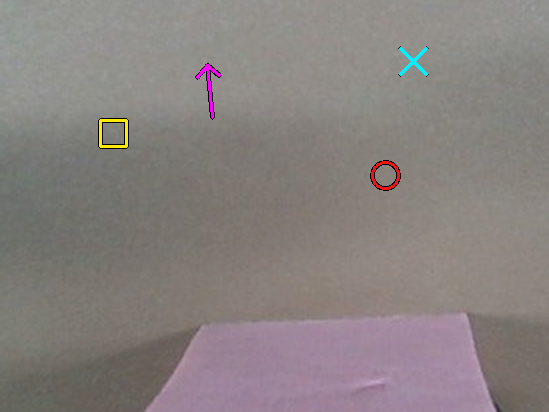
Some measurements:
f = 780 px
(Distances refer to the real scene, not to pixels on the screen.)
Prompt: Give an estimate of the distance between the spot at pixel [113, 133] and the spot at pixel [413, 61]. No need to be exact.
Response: 7 centimeters.

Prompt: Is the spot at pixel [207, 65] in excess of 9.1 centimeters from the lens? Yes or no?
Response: Yes.

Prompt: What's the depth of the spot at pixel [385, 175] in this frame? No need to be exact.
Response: 17 centimeters.

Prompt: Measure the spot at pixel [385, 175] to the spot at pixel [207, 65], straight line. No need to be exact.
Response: 5 centimeters.

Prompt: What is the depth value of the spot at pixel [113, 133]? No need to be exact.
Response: 17 centimeters.

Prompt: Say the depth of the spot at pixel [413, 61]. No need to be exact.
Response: 16 centimeters.

